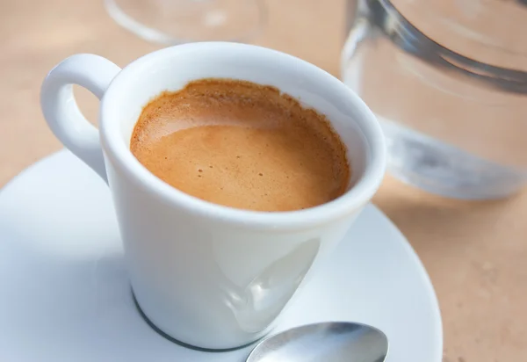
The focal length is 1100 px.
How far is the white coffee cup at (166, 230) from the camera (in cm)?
27.2
